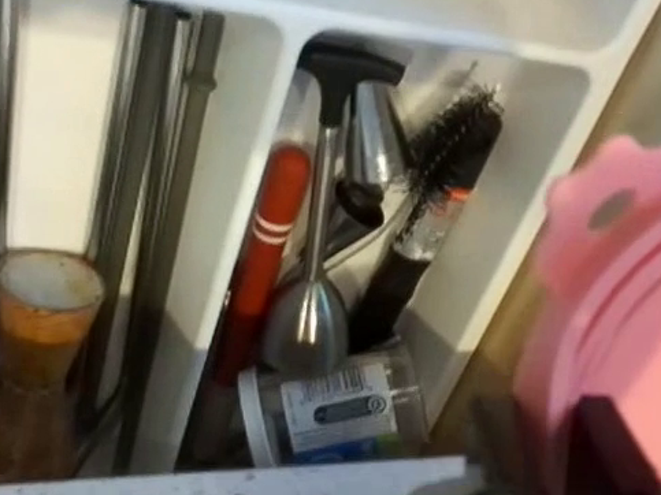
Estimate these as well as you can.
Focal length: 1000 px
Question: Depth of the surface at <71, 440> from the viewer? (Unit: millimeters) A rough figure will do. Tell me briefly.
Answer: Somewhere near 428 mm.

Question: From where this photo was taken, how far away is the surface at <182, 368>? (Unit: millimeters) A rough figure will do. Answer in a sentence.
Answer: It's roughly 420 mm from the lens.

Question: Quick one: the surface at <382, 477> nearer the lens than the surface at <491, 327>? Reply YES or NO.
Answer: YES.

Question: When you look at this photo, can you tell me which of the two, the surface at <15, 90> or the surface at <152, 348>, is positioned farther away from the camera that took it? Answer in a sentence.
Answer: The surface at <152, 348> is farther.

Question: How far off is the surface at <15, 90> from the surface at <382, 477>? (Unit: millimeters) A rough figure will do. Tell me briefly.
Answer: Around 179 mm, point to point.

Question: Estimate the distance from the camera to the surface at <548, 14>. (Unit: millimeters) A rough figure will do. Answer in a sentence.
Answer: The surface at <548, 14> sits about 366 mm away.

